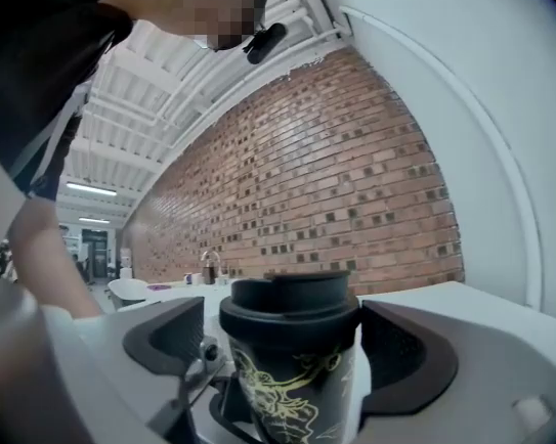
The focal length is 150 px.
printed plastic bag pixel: Not in this picture
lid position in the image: (291, 311)
